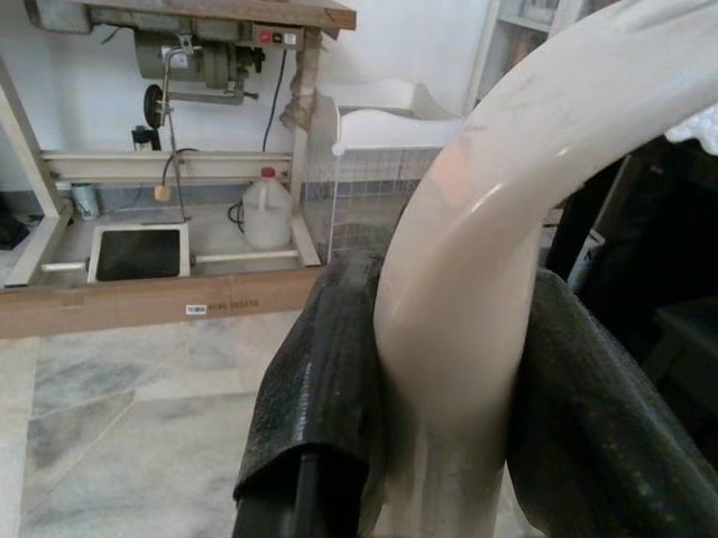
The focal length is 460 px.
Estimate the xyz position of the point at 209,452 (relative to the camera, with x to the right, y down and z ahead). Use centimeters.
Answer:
(-29.6, 37.7, 89.1)

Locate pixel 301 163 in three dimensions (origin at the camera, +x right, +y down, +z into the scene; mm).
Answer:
(-183, -307, 1422)

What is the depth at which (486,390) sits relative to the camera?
0.202 ft

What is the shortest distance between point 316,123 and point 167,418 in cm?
85.2

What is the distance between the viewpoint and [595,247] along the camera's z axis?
1198 mm

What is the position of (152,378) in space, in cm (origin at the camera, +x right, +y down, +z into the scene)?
(-46.6, 26.3, 101.4)

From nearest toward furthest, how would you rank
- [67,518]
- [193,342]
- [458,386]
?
[458,386]
[67,518]
[193,342]

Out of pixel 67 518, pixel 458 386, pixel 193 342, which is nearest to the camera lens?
pixel 458 386

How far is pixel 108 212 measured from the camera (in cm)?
152.0

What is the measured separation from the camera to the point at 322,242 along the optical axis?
1.394 metres

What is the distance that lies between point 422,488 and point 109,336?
47.55 inches

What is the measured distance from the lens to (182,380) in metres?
1.017

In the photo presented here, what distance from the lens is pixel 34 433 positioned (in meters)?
0.885

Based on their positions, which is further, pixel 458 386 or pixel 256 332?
pixel 256 332

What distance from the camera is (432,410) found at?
0.206 ft

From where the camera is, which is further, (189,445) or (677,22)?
(189,445)

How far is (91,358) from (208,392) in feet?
0.963

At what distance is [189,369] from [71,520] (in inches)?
13.69

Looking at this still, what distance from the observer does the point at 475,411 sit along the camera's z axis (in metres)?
0.063

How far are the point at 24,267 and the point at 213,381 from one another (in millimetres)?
592

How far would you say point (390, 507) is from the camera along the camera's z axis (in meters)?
0.074
